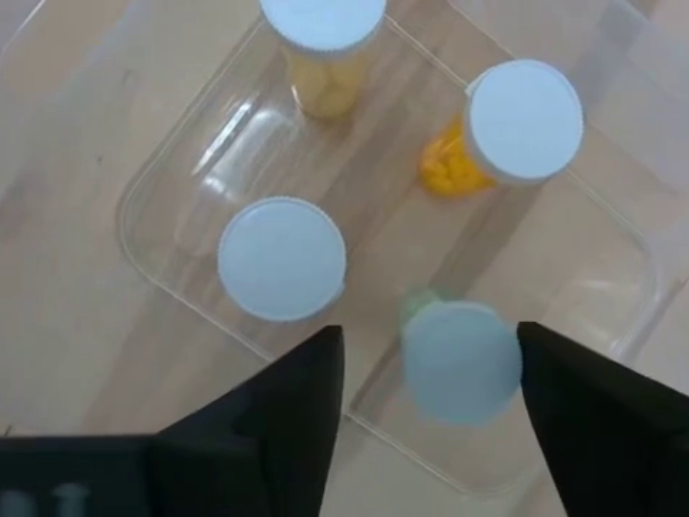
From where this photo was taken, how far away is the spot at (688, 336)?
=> 17.2cm, roughly.
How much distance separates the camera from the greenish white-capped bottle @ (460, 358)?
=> Around 10.1cm.
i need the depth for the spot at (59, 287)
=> Roughly 16.0cm.
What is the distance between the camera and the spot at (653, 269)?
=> Close to 16.9cm.
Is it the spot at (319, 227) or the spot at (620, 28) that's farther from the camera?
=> The spot at (620, 28) is the farther one.
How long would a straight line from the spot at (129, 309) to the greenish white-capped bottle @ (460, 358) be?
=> About 11.5cm, straight-line.
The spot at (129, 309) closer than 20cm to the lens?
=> Yes.
